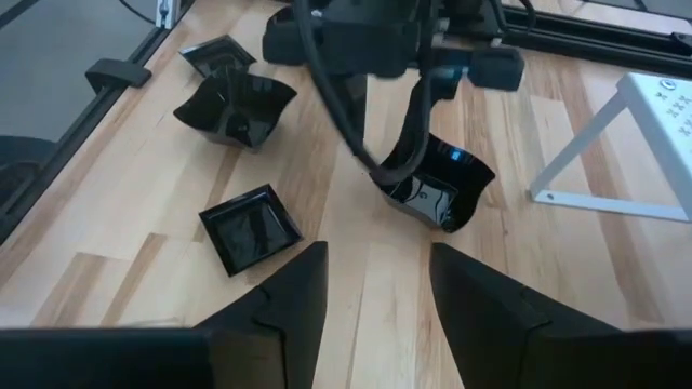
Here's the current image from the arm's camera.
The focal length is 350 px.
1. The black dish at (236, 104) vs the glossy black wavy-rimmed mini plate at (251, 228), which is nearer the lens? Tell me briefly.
The glossy black wavy-rimmed mini plate sits closer.
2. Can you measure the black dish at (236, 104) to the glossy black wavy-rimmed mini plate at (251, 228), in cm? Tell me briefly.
About 13.0 cm.
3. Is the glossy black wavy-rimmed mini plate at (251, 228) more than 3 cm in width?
Yes
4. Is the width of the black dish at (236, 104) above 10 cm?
No
